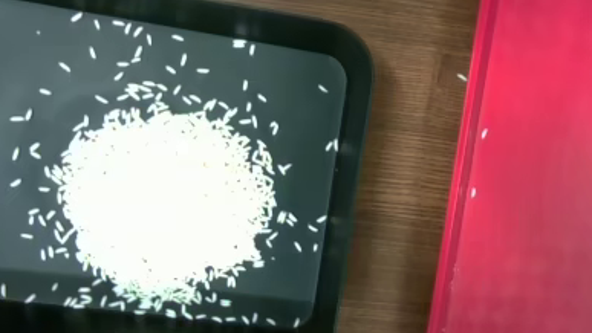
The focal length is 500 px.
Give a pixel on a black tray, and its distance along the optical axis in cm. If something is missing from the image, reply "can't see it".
(340, 80), 29 centimetres
